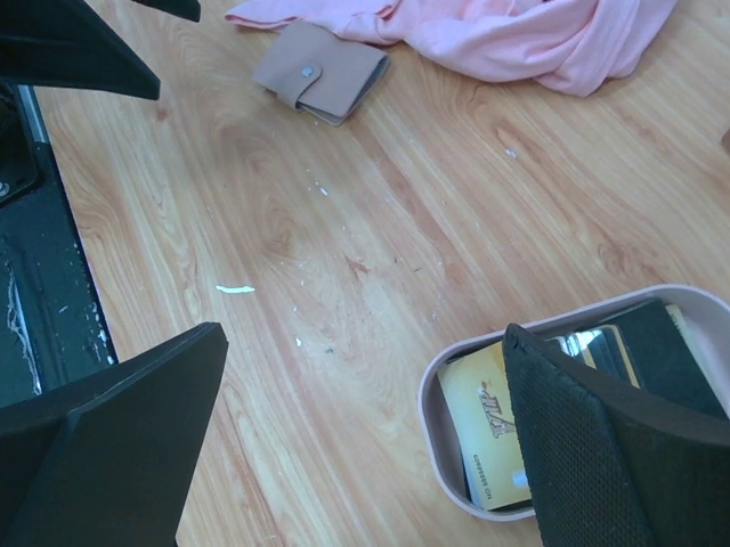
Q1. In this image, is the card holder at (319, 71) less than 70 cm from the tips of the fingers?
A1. Yes

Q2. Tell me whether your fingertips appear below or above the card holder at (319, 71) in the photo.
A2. Below

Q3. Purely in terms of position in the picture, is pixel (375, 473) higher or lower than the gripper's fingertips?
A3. Lower

